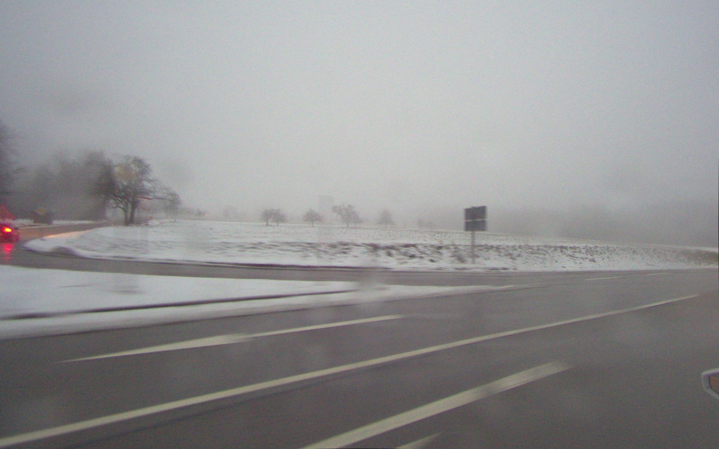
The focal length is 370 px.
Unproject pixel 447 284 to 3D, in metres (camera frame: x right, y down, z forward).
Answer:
(2.47, 1.61, 10.67)

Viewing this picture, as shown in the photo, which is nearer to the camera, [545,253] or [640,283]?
[640,283]

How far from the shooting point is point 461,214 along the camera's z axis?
865 inches

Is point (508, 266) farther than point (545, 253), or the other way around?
point (545, 253)

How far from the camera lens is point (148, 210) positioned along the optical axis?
19.0 m

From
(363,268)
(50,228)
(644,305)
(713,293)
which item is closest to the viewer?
(644,305)

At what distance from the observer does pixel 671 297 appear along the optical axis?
9717mm

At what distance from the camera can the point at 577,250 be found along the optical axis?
90.9 feet

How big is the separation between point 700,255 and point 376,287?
3951 cm

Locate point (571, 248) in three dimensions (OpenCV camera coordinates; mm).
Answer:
(15693, 1541, 27645)

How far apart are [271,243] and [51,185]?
2302cm

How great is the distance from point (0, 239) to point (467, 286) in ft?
115

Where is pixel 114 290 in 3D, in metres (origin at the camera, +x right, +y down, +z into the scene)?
(-4.86, 1.20, 7.23)

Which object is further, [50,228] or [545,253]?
[50,228]

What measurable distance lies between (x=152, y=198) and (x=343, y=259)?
1040 centimetres

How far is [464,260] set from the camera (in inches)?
851

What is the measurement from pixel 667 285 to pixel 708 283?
268 cm

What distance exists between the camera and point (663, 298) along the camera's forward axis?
32.1 feet

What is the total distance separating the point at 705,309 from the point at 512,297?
3.96m

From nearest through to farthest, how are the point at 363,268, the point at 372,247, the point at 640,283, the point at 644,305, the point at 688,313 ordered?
the point at 688,313 < the point at 644,305 < the point at 640,283 < the point at 363,268 < the point at 372,247

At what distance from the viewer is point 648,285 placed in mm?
12146

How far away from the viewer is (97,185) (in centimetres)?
4421

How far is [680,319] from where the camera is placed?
7.18 meters
